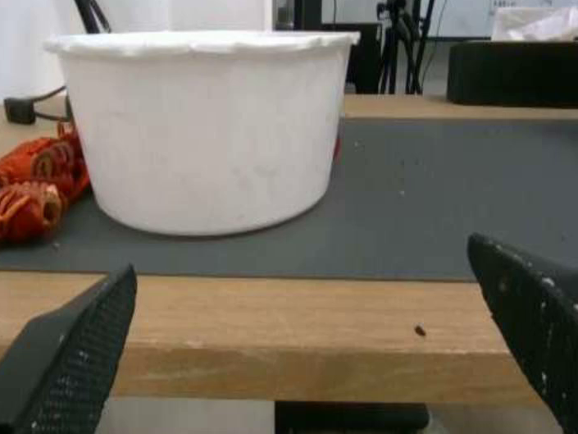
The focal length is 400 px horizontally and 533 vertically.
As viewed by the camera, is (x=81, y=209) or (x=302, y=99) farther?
(x=81, y=209)

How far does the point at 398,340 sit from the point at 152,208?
152mm

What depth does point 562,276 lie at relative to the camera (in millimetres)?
91

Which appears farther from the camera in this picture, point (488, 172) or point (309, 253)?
point (488, 172)

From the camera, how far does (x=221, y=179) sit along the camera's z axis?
23.1cm

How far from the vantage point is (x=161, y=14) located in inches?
29.57

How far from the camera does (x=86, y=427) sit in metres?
0.083

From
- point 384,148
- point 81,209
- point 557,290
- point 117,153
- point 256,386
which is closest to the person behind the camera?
point 557,290

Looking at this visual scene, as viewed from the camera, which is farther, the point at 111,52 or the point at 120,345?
the point at 111,52

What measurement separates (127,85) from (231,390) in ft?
0.425

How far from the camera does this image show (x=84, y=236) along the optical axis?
0.805 ft

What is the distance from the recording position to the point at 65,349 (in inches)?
3.00

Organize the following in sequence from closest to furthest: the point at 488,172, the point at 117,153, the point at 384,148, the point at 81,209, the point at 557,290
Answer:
the point at 557,290
the point at 117,153
the point at 81,209
the point at 488,172
the point at 384,148

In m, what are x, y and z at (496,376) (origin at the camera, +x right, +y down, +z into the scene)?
(0.088, 0.051, 0.172)

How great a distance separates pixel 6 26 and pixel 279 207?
779 millimetres

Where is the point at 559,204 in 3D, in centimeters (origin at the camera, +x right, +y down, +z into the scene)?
(20.2, -0.7, 30.8)

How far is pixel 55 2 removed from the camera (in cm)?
73.7

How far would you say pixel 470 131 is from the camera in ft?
1.724

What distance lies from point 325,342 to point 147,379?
0.079 meters

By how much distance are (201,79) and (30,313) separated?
118 millimetres

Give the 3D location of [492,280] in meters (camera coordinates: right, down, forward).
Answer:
(0.055, 0.013, 0.110)

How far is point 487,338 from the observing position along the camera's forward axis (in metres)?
0.177

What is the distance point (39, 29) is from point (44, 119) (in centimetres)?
28.0
